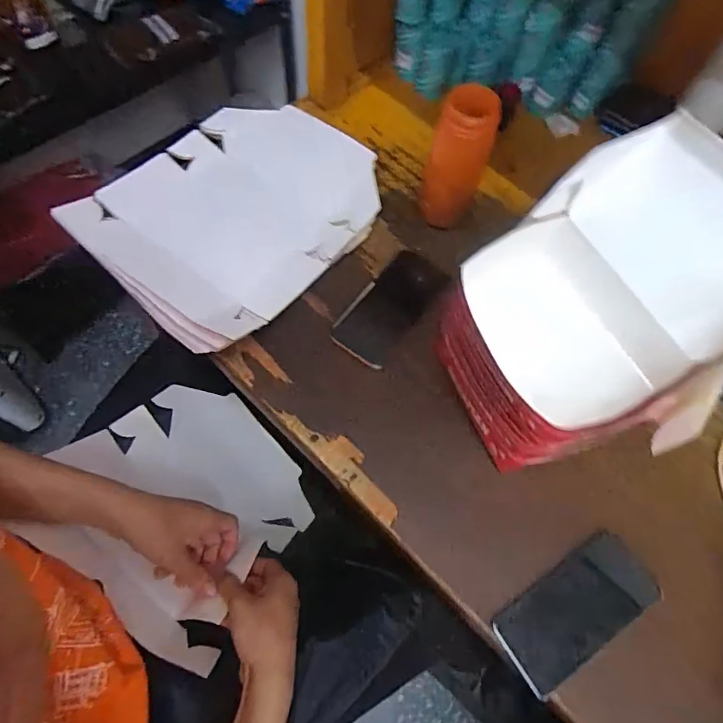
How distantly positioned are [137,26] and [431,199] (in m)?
1.014

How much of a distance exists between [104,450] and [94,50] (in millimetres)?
1033

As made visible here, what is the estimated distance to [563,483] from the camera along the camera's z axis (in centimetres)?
54.3

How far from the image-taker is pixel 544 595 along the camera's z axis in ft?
1.537

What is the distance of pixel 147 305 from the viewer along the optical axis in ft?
1.826

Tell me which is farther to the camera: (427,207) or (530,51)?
(530,51)

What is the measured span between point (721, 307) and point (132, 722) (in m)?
0.576

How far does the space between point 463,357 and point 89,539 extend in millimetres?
429

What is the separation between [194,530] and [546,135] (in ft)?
2.643

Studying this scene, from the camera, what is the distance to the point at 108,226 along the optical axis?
0.611m

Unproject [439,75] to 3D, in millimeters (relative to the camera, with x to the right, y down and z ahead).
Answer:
(127, -464, 784)

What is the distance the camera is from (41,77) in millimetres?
1164

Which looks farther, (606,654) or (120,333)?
(120,333)

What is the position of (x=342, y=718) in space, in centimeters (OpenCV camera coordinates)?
(-2.2, 41.1, 55.6)

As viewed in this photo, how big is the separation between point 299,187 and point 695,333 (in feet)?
1.646

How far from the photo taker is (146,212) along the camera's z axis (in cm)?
63.6

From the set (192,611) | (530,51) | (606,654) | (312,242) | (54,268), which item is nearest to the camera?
(606,654)

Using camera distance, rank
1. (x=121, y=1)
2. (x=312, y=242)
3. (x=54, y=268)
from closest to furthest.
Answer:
(x=312, y=242) < (x=121, y=1) < (x=54, y=268)

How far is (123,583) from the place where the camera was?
1.635 feet

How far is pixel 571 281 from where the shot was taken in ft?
1.457

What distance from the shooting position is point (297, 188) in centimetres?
66.7

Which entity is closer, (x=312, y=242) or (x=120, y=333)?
(x=312, y=242)

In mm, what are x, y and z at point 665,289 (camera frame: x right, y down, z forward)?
(247, -59, 393)
